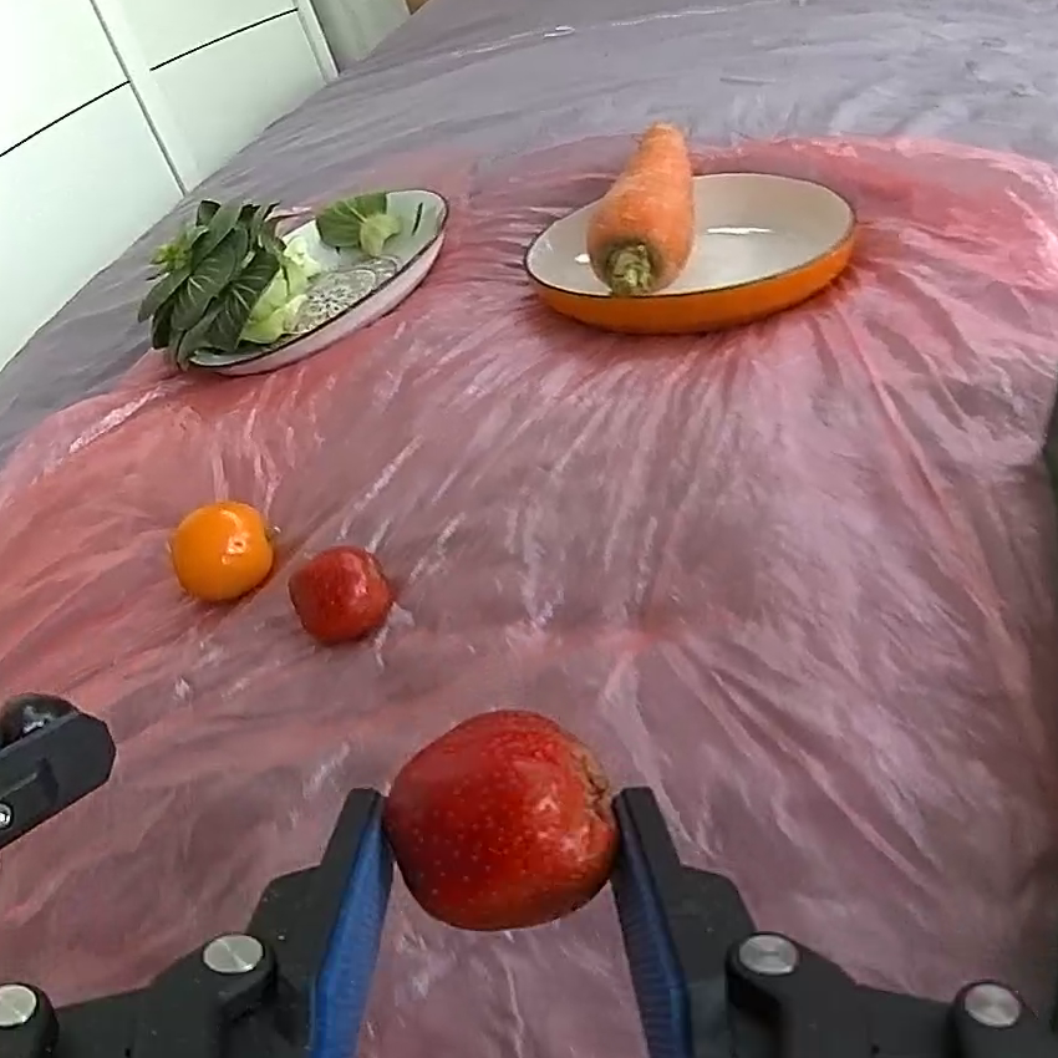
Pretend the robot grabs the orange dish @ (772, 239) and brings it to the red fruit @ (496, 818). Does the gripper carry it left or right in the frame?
Left.

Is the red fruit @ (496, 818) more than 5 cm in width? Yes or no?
No.

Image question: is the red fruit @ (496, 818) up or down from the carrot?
Down.

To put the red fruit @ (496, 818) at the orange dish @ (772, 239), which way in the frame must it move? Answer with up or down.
Up.

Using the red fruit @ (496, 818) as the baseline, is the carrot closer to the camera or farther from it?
Farther.

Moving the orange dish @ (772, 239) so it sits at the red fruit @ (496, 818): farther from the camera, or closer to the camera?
Closer.

